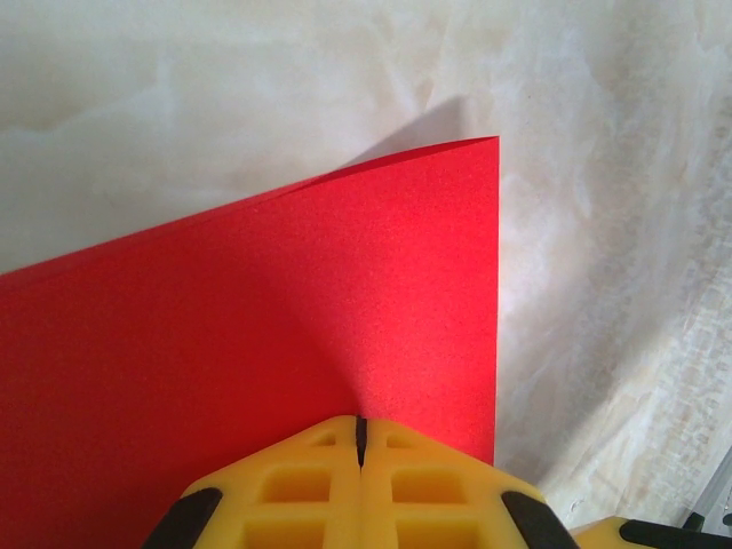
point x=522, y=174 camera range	0.112 meters
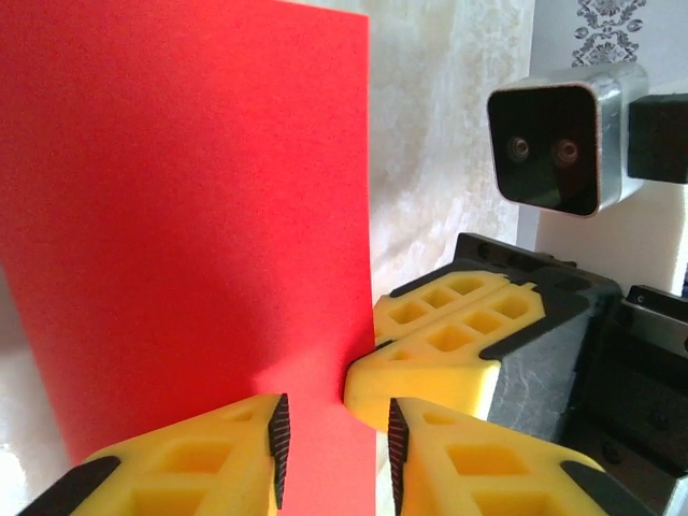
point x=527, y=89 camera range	0.129 meters
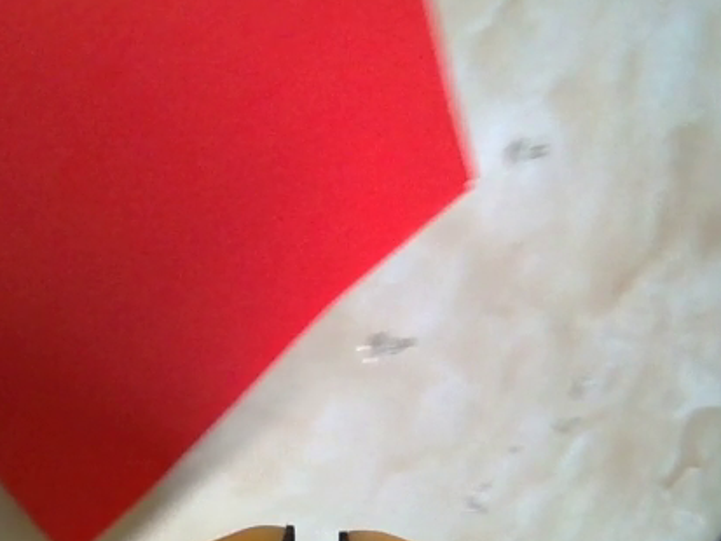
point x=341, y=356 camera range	0.120 meters
